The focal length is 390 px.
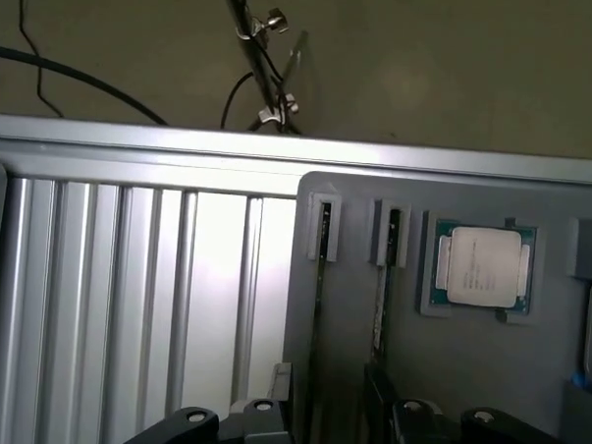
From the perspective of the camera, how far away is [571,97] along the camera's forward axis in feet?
3.54

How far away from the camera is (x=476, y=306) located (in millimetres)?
219

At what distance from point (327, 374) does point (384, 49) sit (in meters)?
1.08

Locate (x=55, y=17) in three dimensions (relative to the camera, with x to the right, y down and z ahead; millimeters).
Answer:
(-706, -601, 1140)

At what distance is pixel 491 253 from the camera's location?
206 millimetres

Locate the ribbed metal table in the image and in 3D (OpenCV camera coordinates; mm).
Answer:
(134, 315), at (-99, 57, 234)

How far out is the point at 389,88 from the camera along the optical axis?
1094mm

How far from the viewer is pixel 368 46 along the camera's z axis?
1.10 metres

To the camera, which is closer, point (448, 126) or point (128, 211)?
point (128, 211)

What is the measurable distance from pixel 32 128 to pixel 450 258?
0.26 meters

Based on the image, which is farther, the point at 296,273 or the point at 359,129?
the point at 359,129

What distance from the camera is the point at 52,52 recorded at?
1.14 m

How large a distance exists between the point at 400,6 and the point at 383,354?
1.15m

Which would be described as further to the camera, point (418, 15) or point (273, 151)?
point (418, 15)

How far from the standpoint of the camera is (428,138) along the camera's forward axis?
1085mm

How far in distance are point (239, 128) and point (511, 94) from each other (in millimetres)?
776

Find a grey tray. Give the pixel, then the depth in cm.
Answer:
(476, 374), 21.8 cm

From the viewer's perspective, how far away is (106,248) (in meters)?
0.23

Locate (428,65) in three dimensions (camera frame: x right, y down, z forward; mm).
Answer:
(375, -443, 1094)
